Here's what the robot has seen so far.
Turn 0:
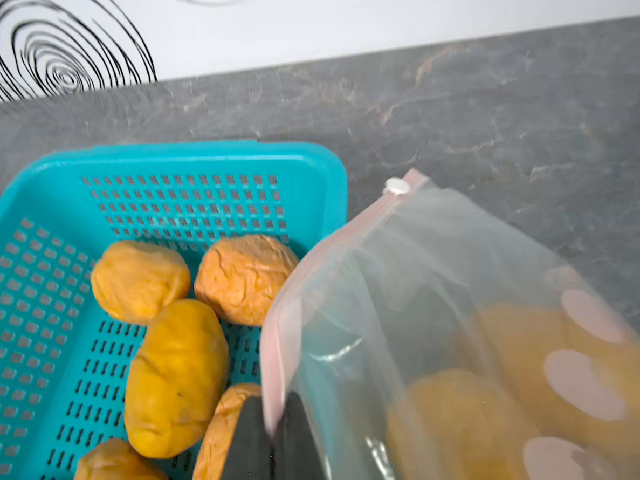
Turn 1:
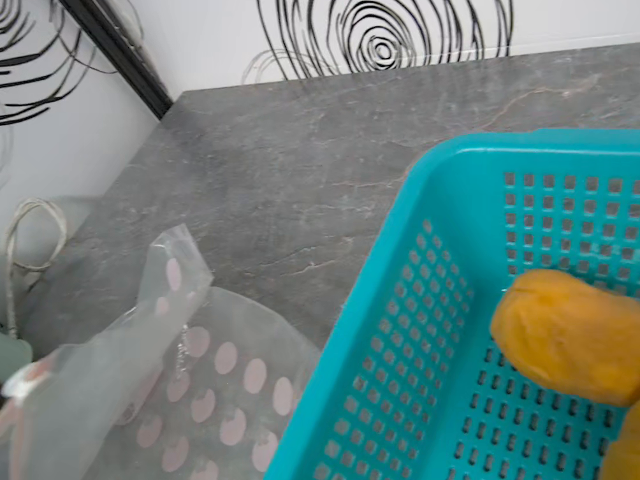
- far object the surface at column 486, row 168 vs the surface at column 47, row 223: the surface at column 47, row 223
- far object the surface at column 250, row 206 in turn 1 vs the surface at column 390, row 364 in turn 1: the surface at column 250, row 206 in turn 1
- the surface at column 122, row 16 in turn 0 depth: 40.2 centimeters
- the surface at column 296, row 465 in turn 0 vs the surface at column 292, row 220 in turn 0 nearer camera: the surface at column 296, row 465 in turn 0
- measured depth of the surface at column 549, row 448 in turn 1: 22.8 centimeters
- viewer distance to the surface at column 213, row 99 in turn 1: 68.1 centimeters
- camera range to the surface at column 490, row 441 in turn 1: 24.1 centimeters
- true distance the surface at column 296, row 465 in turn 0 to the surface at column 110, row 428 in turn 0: 25.7 centimeters
